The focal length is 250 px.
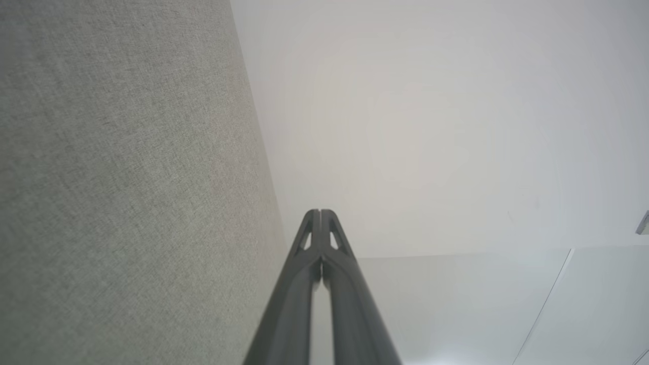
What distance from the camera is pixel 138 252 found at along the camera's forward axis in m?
0.158

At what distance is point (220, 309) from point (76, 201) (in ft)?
0.573

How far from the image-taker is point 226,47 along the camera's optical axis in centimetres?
30.8

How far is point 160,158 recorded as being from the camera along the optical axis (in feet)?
0.597

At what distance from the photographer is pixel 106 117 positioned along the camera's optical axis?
143 mm

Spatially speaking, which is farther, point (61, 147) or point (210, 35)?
point (210, 35)

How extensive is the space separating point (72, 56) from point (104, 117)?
34 millimetres

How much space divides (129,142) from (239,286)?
7.83 inches

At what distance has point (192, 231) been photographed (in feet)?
0.693

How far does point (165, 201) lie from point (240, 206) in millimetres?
120

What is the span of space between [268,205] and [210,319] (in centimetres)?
20.4

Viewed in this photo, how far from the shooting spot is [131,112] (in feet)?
0.524

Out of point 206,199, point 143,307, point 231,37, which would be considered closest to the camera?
point 143,307

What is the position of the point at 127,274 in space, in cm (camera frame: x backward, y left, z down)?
(-15.0, 12.2, 6.2)

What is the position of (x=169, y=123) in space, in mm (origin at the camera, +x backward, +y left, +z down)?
(-194, 121, -40)

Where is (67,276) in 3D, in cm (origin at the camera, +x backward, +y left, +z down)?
(-11.8, 12.9, 5.2)

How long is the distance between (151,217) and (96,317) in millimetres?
64

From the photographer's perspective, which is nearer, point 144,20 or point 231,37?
point 144,20

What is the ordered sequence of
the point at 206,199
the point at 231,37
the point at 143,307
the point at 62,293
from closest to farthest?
the point at 62,293 < the point at 143,307 < the point at 206,199 < the point at 231,37

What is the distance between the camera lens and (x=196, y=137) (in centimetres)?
22.6

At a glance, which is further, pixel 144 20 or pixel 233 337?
pixel 233 337

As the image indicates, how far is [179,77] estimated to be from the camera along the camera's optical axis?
20.9 cm

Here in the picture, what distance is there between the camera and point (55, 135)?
116 millimetres
